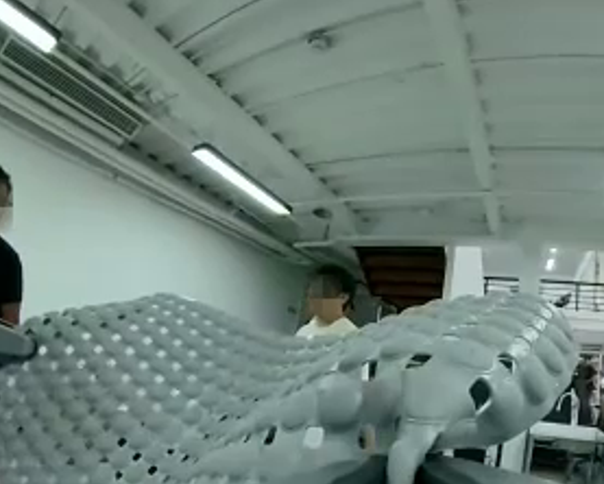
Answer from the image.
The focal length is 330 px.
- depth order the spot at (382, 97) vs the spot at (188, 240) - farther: the spot at (188, 240)
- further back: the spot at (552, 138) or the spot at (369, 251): the spot at (369, 251)
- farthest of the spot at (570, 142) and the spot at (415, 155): the spot at (415, 155)
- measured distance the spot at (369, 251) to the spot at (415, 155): 2.09m
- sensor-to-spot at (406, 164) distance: 2.76m
